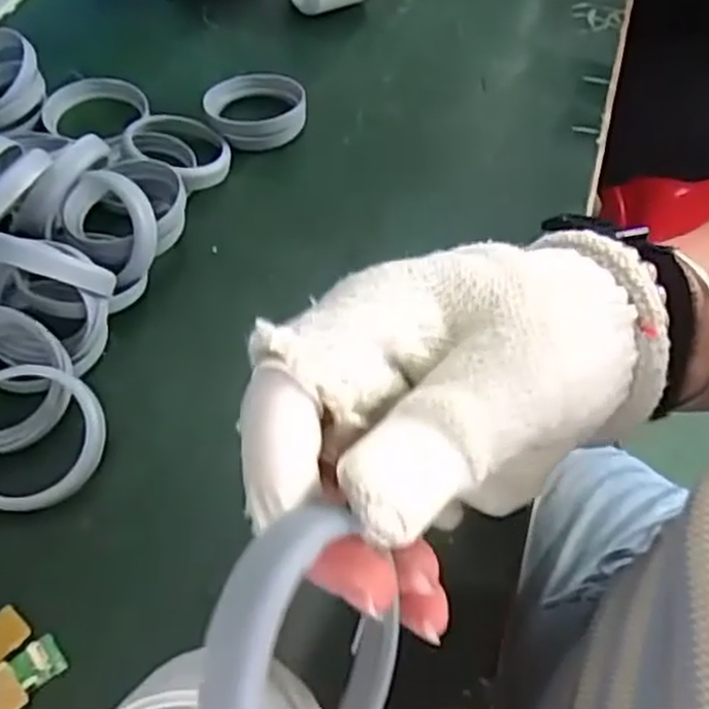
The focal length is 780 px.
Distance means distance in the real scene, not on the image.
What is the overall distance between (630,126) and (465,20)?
372 mm

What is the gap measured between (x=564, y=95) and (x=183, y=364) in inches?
11.96

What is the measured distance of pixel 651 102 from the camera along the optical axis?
2.676 ft

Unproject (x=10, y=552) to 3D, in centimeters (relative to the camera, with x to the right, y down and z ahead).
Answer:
(-13.4, 7.6, 33.1)

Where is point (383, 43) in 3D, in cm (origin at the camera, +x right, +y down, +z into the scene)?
(2.2, -21.7, 52.5)

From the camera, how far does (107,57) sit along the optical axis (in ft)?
1.684

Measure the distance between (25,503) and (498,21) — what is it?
0.441 meters

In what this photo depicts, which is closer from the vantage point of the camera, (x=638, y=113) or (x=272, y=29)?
(x=272, y=29)

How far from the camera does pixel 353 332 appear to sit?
19.8cm

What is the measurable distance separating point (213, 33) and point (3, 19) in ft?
0.462

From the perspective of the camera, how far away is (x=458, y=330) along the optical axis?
20.5cm

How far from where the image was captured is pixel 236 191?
450mm

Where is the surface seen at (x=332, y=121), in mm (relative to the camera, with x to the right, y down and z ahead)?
(-12, -148, 479)

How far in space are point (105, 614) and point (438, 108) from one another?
341 millimetres

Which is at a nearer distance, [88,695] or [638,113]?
[88,695]

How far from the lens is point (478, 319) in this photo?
203 millimetres

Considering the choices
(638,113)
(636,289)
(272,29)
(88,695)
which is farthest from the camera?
(638,113)

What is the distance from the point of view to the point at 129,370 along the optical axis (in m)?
0.376

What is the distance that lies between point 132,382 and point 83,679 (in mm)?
125

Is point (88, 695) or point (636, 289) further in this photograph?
point (88, 695)

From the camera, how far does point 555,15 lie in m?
0.552

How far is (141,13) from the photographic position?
548mm

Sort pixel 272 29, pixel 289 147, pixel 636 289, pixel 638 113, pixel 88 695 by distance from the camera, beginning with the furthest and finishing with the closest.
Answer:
pixel 638 113 > pixel 272 29 > pixel 289 147 > pixel 88 695 > pixel 636 289
